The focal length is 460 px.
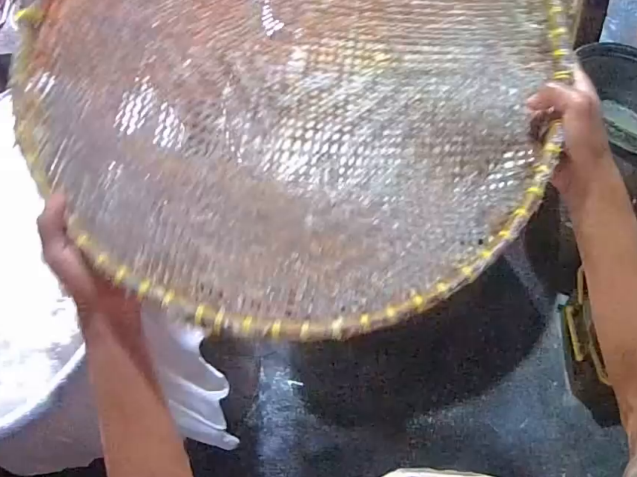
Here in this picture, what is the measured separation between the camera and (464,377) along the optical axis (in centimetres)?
139.0

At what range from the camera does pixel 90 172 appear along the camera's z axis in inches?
15.42

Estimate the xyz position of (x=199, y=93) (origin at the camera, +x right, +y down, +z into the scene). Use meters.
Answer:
(-0.128, -0.150, 0.453)

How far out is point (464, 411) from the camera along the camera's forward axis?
1.330 metres

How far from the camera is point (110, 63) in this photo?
0.431 meters

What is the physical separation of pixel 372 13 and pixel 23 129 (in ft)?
1.256

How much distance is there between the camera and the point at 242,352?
1476 millimetres

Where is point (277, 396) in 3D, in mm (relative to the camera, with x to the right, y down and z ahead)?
(-137, 517, 1431)

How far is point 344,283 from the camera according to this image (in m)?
0.381

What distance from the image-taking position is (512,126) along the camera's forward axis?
383 millimetres

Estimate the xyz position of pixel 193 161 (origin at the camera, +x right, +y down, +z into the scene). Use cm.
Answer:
(-12.4, -7.4, 43.6)

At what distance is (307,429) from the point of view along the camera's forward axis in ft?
4.473

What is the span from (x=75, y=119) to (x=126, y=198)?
10.4 cm

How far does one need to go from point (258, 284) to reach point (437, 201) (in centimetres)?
17.3

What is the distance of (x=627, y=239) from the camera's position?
321mm
